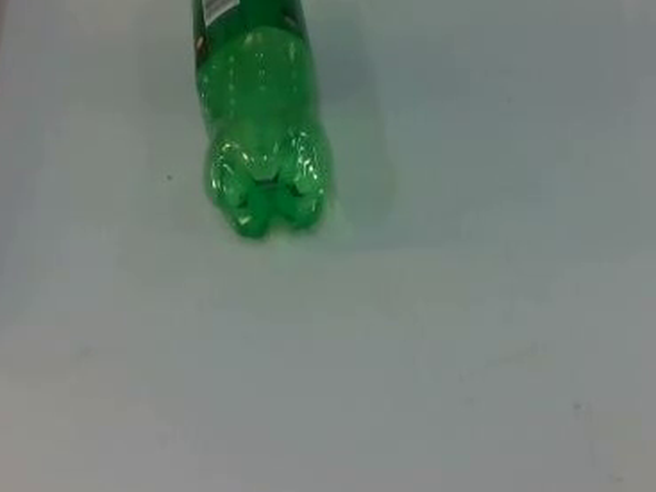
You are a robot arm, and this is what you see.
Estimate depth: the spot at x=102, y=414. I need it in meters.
0.476 m
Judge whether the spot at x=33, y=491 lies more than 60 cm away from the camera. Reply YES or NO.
NO
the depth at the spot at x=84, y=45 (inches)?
26.1 in
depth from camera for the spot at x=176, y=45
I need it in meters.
0.654 m
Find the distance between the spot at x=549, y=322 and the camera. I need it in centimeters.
48.8 cm
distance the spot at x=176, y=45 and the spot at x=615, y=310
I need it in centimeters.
31.2 cm
